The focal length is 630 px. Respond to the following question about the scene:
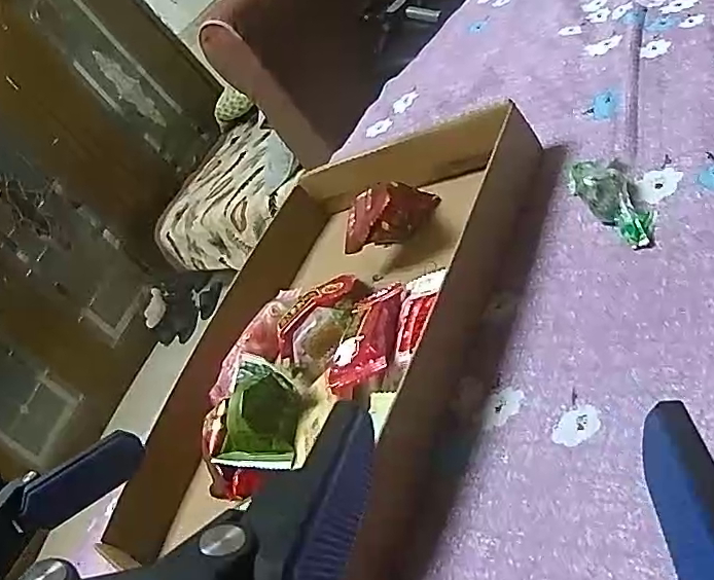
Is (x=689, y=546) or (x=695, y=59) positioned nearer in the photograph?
(x=689, y=546)

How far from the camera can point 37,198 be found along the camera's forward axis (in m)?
2.91

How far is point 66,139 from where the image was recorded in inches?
117.65

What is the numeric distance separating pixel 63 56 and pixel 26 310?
50.98 inches

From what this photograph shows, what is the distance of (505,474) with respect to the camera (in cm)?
22.7

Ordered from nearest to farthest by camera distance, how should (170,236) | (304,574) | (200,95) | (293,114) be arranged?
(304,574) < (293,114) < (170,236) < (200,95)

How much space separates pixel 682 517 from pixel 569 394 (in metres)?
0.15

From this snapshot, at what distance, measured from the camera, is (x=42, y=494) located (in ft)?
0.68

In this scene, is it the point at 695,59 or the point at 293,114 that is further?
the point at 293,114

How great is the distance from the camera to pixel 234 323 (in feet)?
1.42

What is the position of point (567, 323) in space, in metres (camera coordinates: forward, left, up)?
(0.252, -0.087, -0.014)

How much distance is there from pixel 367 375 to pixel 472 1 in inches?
19.06

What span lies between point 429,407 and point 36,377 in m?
3.12

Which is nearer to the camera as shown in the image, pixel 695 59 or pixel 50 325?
pixel 695 59

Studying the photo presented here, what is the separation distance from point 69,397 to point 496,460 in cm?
315.8

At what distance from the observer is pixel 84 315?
304.7 centimetres

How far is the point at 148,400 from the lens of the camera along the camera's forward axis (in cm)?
282.1

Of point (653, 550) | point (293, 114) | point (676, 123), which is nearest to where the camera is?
point (653, 550)

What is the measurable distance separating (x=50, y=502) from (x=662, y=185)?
0.952 ft

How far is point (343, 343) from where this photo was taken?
30.8 cm

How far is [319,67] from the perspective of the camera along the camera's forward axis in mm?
1471

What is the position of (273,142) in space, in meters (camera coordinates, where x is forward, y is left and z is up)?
(2.273, 0.321, 0.531)

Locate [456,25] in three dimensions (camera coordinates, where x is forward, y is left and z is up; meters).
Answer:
(0.593, -0.092, 0.267)
